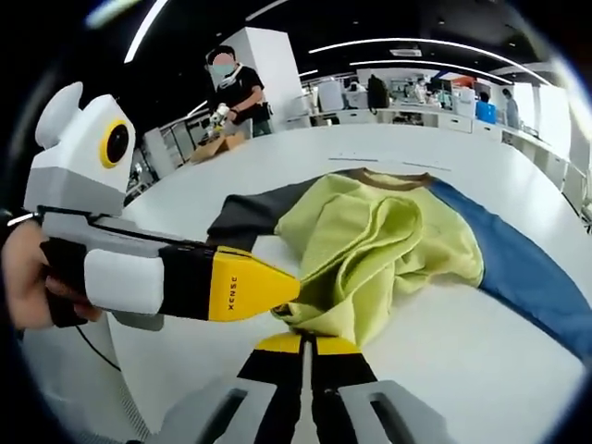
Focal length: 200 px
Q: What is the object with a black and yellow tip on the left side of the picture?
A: It is a hand-held gripper device.
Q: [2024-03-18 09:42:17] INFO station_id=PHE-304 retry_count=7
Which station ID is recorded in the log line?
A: PHE-304
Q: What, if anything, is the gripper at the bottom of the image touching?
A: The green fabric of a garment.
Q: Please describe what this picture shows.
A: A wide-angle view shows yellow-tipped grippers at a multicoloured long-sleeved garment on a white table, with people and workstations in the background of a large room.
Q: Do you think the garment at x=379, y=245 or the point at x=265, y=114 is closer to the camera?
A: garment at x=379, y=245
Q: How far are the garment at x=379, y=245 and the point at x=383, y=108 from each other in metres? Leave out the unit.
A: 2.36
